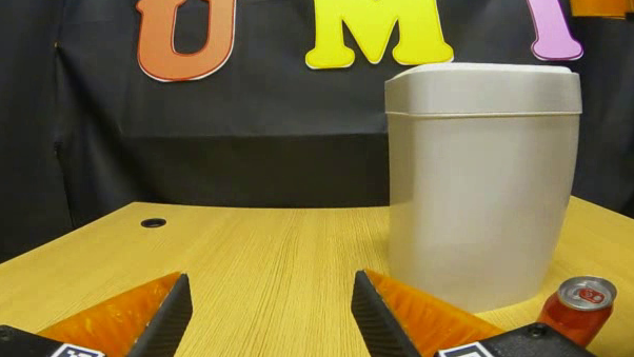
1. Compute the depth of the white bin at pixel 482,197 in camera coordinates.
27.1 cm
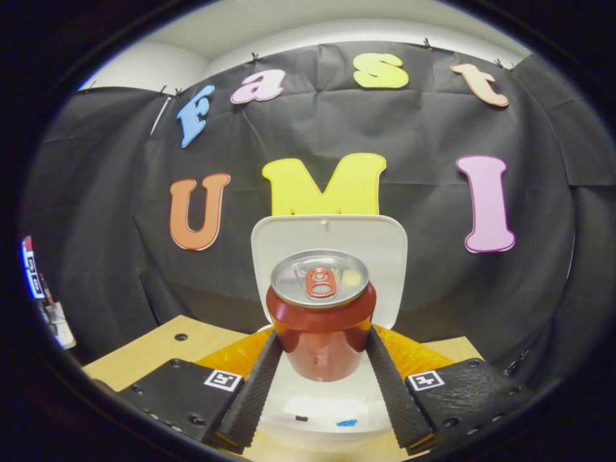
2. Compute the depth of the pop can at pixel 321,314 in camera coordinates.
9.1 cm
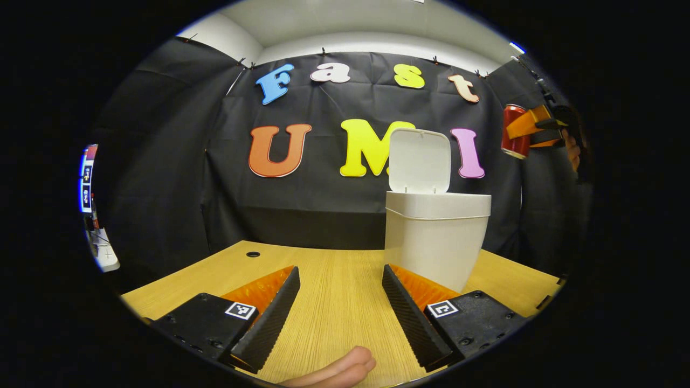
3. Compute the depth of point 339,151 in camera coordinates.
67.2 cm
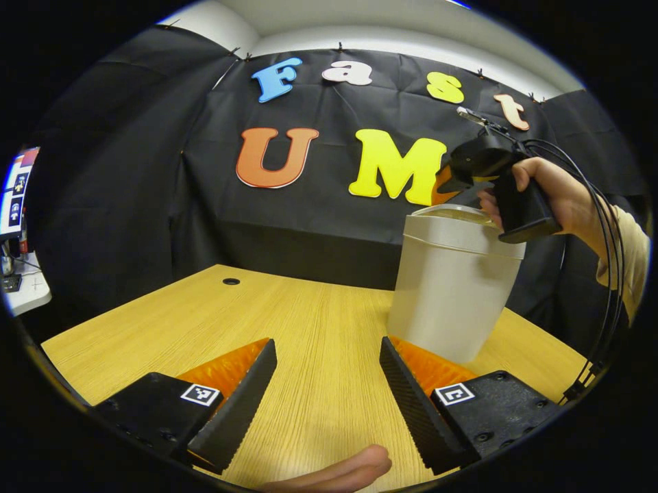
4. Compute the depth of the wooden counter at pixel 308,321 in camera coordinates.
44.3 cm
